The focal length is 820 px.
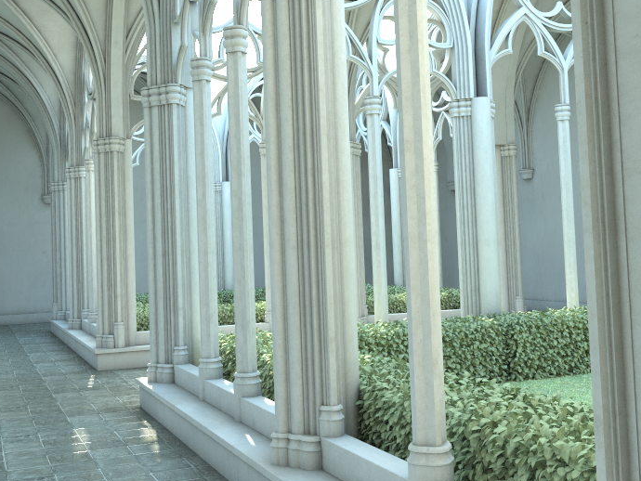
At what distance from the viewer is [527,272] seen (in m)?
24.2

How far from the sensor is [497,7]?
1703 centimetres

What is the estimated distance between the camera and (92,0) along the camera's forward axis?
46.2 feet

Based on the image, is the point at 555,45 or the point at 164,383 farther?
the point at 555,45

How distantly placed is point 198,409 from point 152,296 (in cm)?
235

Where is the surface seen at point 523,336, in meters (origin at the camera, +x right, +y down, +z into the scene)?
(2.71, 1.28, 11.16)

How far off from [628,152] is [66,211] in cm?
2057

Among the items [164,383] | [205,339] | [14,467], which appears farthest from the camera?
[164,383]

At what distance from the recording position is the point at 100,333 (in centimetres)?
1454

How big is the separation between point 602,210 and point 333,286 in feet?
10.5

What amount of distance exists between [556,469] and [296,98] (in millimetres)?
3172

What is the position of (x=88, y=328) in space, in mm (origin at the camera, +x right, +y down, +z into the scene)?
(-4887, 1848, 17323)

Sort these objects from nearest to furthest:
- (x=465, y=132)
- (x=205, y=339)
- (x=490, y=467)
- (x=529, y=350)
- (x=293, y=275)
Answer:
(x=490, y=467) → (x=293, y=275) → (x=205, y=339) → (x=529, y=350) → (x=465, y=132)

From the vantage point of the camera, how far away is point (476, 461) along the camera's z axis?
15.7ft

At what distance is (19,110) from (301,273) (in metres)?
22.5

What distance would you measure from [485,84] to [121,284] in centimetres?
708

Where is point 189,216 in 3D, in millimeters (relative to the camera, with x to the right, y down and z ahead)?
(-1673, -302, 10432)

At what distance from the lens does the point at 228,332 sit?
15417mm

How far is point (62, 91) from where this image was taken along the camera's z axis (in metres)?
18.8

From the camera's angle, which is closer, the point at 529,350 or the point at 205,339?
the point at 205,339

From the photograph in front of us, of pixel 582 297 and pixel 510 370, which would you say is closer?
pixel 510 370

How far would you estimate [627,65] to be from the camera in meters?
2.84

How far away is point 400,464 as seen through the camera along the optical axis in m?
5.08
